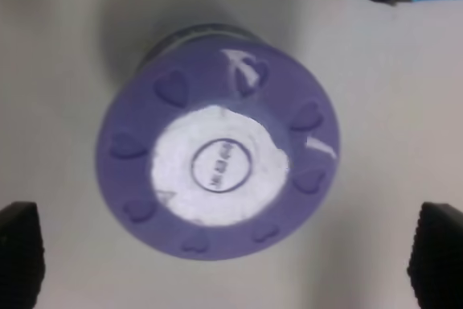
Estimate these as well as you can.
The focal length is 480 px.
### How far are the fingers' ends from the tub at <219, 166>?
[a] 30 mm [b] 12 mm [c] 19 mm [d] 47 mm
a

